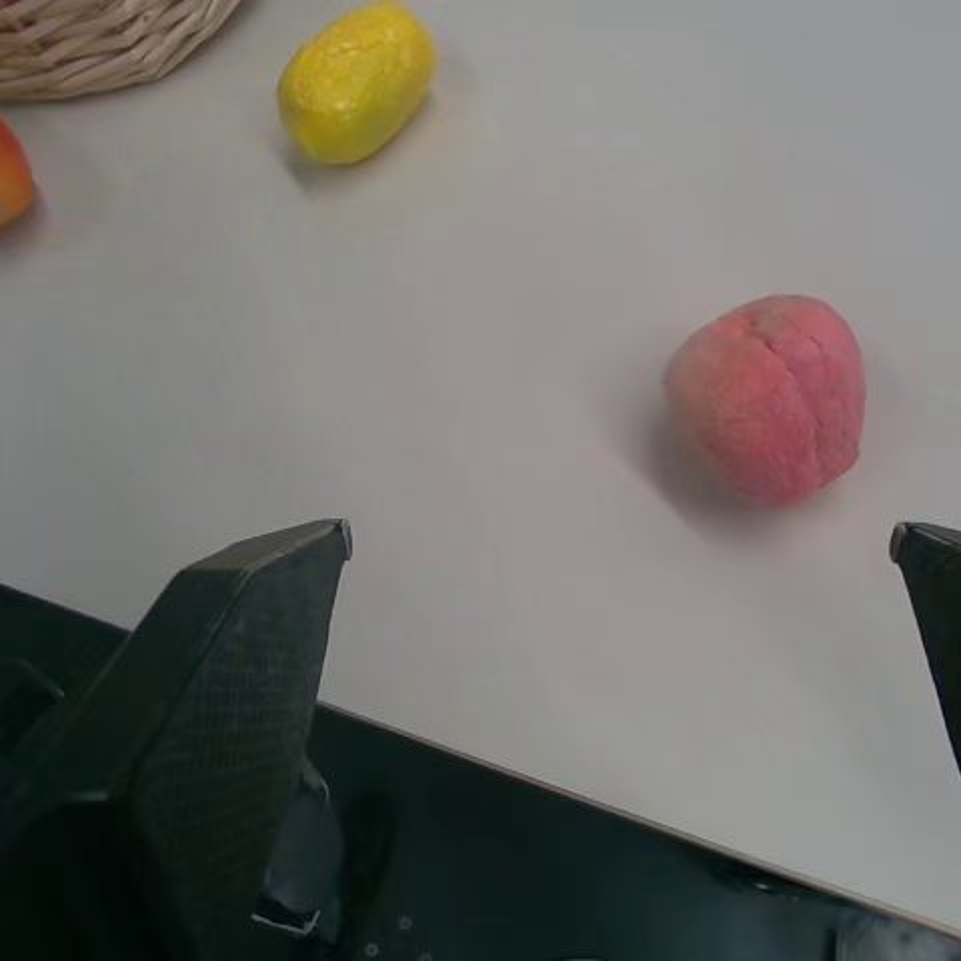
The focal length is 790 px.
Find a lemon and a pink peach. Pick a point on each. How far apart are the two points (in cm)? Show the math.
Lemon: pixel (357, 81), depth ≈ 31.8 cm
Pink peach: pixel (765, 389), depth ≈ 23.2 cm
Gap in the image plane ≈ 19.7 cm
Depth gap = 31.8 - 23.2 = 8.6 cm
Total distance = √(gap in the image plane² + depth gap²) = √(19.7² + 8.6²) = 21.5 cm
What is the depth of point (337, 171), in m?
0.349
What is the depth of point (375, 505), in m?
0.292
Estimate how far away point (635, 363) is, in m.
0.302
